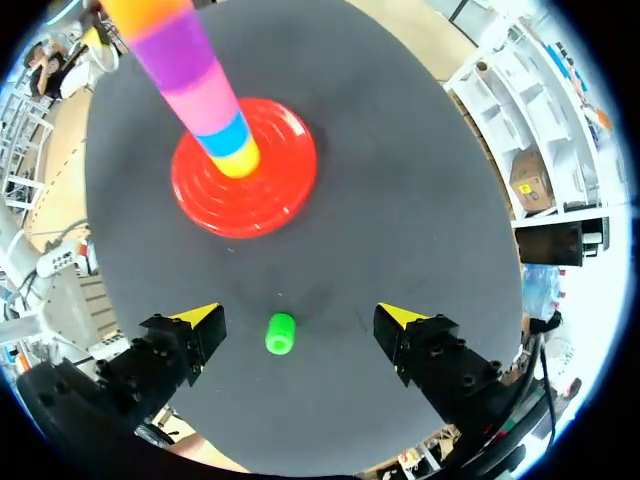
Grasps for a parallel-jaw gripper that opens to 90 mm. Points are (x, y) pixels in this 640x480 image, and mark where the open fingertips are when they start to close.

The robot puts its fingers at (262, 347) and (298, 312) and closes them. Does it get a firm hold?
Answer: Yes

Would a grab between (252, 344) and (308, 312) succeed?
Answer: Yes

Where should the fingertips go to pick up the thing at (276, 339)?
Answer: [[259, 326], [304, 333]]

